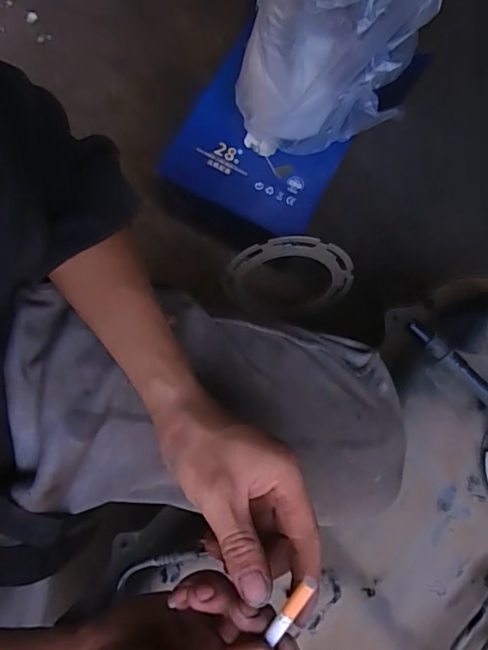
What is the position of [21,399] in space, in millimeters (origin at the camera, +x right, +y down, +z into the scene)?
(-180, 60, 391)

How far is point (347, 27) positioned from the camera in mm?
459

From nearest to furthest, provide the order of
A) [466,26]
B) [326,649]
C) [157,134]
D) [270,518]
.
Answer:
[270,518] → [326,649] → [157,134] → [466,26]

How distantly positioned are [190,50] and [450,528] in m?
1.020

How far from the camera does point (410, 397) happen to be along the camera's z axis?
52.8 centimetres

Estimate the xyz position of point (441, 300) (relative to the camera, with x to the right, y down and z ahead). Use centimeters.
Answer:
(25.0, -3.1, 62.7)

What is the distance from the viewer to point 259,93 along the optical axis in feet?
1.888

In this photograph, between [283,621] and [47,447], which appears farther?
[47,447]

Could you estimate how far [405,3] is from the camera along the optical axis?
43.5 centimetres

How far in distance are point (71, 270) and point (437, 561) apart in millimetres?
447

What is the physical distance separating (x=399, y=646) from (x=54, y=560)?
1.114ft

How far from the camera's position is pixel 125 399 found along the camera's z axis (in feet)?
1.271

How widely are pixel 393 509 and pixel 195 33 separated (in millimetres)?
980

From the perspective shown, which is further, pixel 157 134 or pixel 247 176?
pixel 157 134

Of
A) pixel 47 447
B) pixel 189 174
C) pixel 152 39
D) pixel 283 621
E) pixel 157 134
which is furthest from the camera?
pixel 152 39

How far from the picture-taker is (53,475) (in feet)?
1.275

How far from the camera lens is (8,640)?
30.6 cm

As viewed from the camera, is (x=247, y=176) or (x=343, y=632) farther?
(x=247, y=176)

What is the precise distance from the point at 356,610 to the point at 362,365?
0.240 metres

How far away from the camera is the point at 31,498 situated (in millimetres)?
389

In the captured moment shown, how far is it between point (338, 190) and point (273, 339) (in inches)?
20.82

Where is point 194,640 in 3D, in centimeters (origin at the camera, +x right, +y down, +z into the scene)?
(-3.0, 18.9, 29.6)

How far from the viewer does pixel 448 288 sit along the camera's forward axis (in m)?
0.640
